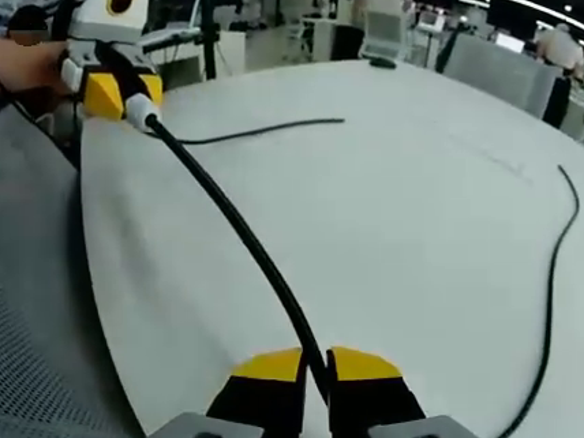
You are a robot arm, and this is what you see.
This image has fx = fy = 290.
1. For this photo, is pixel 494,337 or pixel 489,94 closer to the camera?
(A) pixel 489,94 (B) pixel 494,337
(B) pixel 494,337
2. For this photo, is pixel 456,205 or pixel 450,345 closer to the camera?
(A) pixel 450,345 (B) pixel 456,205
(A) pixel 450,345
3. Please tell me the depth of pixel 530,322 as seen from the camera.
(A) 12.7 cm (B) 18.5 cm
(B) 18.5 cm
4. Estimate how far from the lens pixel 152,88 is.
(A) 10.3 cm (B) 3.1 cm (C) 5.7 cm (D) 18.8 cm
(D) 18.8 cm
5. Say whether pixel 124,339 is located less than 30 cm from the camera that shot this.
(A) Yes (B) No
(A) Yes
6. What's the distance between pixel 450,345 and pixel 494,337?
(A) 4.5 cm (B) 9.4 cm
(A) 4.5 cm
7. Say how far pixel 152,88 is from pixel 530,322.
(A) 184.5 cm (B) 38.0 cm (C) 64.4 cm (D) 109.0 cm
(B) 38.0 cm
